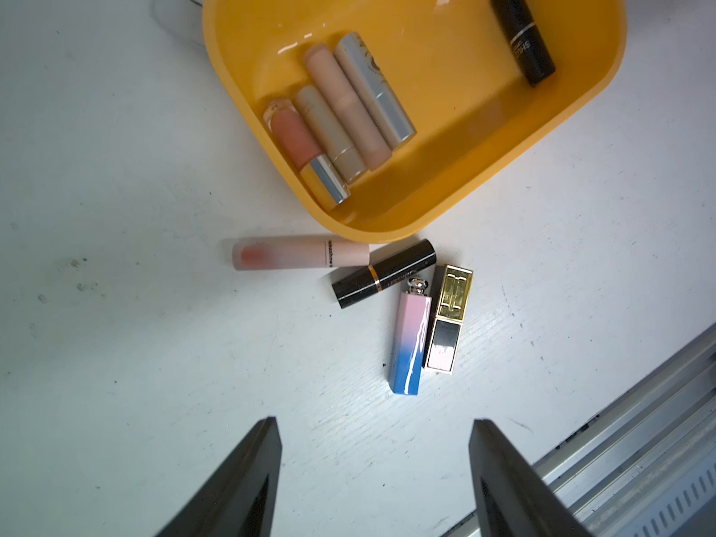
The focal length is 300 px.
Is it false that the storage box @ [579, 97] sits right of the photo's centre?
no
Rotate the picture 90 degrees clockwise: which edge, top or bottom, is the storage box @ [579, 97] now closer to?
bottom
